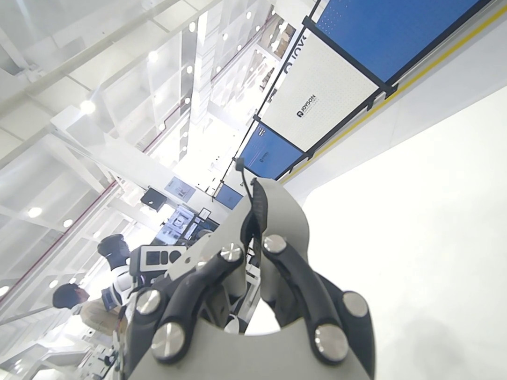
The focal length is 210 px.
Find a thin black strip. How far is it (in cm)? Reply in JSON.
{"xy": [378, 82], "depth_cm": 196.5}
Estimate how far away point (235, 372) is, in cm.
5.1
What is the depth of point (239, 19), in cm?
538.8
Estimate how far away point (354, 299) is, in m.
0.070
